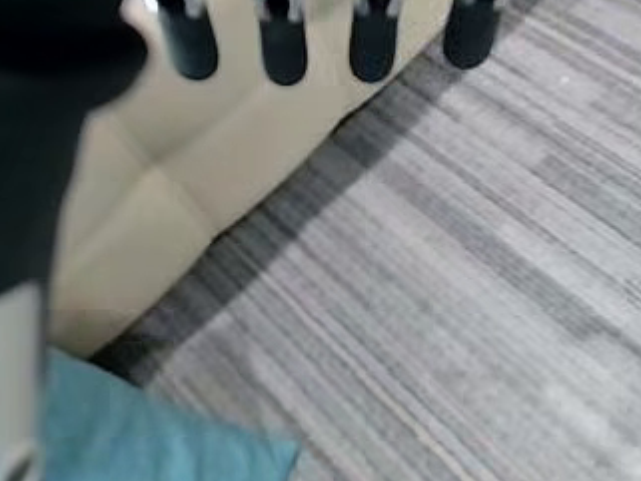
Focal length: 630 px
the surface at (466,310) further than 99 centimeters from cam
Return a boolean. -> false
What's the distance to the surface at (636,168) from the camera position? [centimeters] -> 62.8 centimeters
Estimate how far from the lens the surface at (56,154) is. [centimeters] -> 6.3 centimeters
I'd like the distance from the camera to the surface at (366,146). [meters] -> 0.699 meters
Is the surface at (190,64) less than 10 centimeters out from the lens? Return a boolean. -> false
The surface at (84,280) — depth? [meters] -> 0.504 meters
